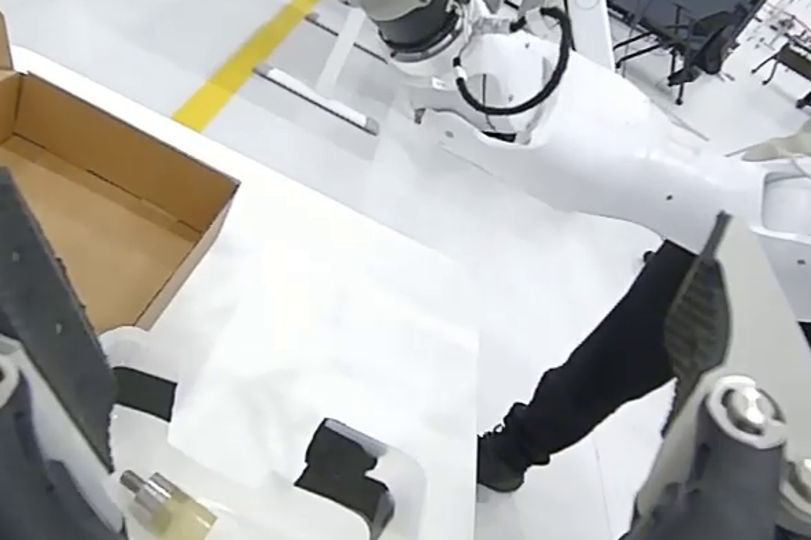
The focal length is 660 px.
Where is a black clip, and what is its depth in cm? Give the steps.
Position in the image: (349, 480)
Edges: (309, 444), (394, 507)
Span in pixels = sqrt((394 - 309)^2 + (507 - 444)^2) = 106 px
Real span ≈ 6.4 cm
Depth = focal length * real span / span in pixels = 660 * 6.4 / 106 = 39.8 cm
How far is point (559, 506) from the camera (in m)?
1.445
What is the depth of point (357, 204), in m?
1.951
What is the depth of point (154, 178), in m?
0.575
